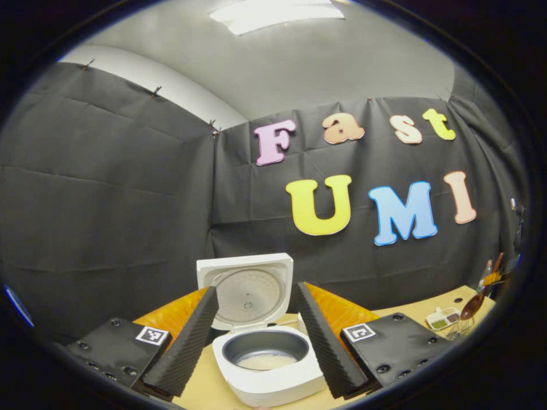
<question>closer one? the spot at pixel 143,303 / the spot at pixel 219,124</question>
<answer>The spot at pixel 143,303</answer>
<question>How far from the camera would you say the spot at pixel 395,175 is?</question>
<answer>76.6 centimeters</answer>
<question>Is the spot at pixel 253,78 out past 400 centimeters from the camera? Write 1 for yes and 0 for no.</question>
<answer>0</answer>
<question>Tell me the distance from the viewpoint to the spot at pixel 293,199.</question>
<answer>99.1 centimeters</answer>
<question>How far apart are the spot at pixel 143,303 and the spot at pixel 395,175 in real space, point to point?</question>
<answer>144.1 centimeters</answer>
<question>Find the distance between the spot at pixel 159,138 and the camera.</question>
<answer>88.0 centimeters</answer>
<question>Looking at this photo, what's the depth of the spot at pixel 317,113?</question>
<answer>108.1 centimeters</answer>
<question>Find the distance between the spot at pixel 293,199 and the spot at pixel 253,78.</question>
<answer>228.8 centimeters</answer>
